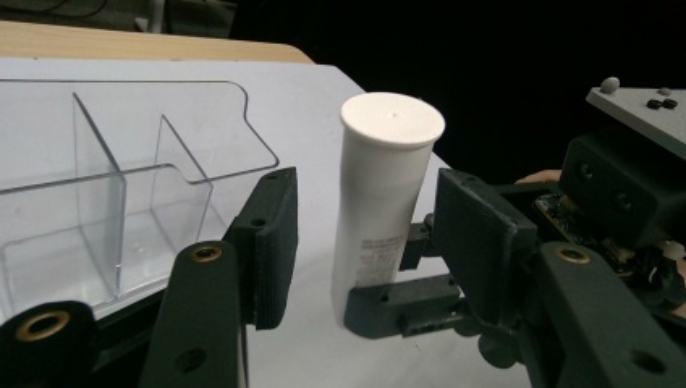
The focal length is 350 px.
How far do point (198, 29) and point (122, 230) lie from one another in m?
1.928

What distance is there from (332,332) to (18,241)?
17.8 centimetres

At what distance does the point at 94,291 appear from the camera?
0.587ft

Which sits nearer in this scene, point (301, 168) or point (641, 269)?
point (641, 269)

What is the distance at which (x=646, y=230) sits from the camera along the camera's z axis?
0.120 meters

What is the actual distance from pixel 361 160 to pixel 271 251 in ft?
0.121

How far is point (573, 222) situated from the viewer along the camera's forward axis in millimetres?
148

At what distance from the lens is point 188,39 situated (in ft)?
1.551

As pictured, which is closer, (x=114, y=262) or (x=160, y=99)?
(x=114, y=262)

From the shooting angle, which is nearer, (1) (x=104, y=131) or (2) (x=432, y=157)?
(1) (x=104, y=131)

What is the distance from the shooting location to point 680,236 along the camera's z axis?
127 millimetres

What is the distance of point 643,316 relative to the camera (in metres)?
0.053

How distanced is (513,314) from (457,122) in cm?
89.4

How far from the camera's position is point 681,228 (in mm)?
124

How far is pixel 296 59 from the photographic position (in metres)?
0.583

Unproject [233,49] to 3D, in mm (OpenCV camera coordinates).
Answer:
(-159, -211, 509)

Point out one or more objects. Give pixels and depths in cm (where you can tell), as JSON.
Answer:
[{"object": "tube", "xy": [389, 177], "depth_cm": 9.7}, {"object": "clear box", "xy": [122, 146]}]

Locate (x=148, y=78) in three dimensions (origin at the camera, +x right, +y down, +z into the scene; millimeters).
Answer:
(-192, -114, 344)
